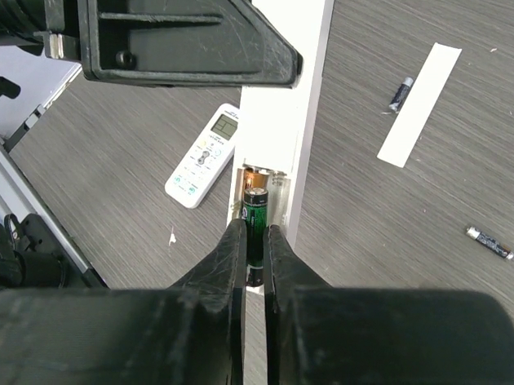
Before I do anything, I need to know how wide the white strip seen at (419, 103) is. Give it in millimetres. Reply in plain English. The span of the white strip seen at (419, 103) from edge to edge is 28 mm.
Who's farther from the camera here, the dark green battery seen at (254, 212) or the screen seen at (224, 126)? Reply in plain English. Of the dark green battery seen at (254, 212) and the screen seen at (224, 126), the camera is farther from the screen.
From the white strip seen at (419, 103), how far is the screen seen at (224, 126)? Give it in millimetres. Reply in plain English. The segment joining the white strip seen at (419, 103) and the screen seen at (224, 126) has a length of 221 mm.
What depth would a depth sensor at the camera report for the white strip seen at (419, 103)? Give it in millimetres. Reply in plain English. The image puts the white strip seen at (419, 103) at a depth of 383 mm.
